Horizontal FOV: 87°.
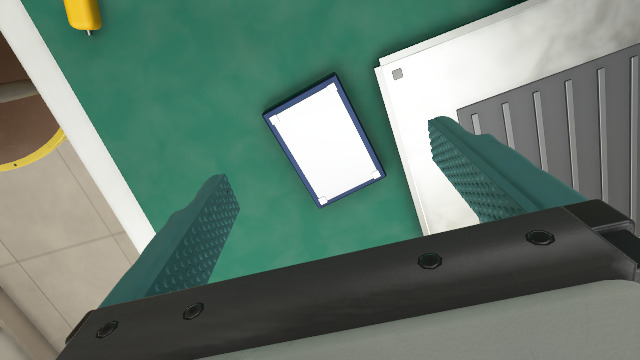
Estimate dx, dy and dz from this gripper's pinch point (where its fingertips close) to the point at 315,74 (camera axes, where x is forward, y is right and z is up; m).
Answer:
(0.219, -0.010, 0.119)

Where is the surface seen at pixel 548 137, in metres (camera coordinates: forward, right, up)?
(0.439, 0.295, 0.055)

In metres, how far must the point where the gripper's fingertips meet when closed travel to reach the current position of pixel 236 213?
0.057

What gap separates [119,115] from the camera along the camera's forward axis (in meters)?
0.417

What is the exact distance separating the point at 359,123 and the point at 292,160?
95 mm

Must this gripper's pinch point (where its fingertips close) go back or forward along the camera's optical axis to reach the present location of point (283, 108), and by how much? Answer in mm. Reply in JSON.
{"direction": "forward", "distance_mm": 214}

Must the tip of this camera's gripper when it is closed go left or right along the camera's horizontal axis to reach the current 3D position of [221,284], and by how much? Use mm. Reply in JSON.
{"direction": "left", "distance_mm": 27}

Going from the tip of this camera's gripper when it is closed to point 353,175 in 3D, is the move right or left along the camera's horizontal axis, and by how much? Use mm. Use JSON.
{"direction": "right", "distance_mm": 39}

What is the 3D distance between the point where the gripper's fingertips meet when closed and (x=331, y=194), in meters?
0.261

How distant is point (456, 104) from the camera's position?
42.2 cm

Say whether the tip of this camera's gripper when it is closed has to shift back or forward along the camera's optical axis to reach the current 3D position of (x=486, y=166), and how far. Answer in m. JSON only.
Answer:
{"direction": "back", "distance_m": 0.070}

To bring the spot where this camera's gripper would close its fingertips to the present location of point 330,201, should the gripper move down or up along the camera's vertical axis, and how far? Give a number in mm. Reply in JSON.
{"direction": "down", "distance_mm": 36}

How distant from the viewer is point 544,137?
1.426 feet

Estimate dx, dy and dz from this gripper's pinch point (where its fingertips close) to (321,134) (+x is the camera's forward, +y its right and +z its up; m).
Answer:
(0.226, -0.003, 0.048)

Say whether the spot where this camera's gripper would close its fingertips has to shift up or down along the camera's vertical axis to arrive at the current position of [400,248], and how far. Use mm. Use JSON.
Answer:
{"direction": "down", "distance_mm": 22}

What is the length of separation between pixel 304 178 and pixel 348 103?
110mm

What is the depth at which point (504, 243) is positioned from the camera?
0.065 m

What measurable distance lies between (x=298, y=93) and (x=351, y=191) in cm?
14.3

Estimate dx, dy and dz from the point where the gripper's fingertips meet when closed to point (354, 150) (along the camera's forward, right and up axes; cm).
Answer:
(23.6, 3.8, 3.0)

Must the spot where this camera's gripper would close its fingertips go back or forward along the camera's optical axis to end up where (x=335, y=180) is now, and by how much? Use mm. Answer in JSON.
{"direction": "forward", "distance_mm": 252}
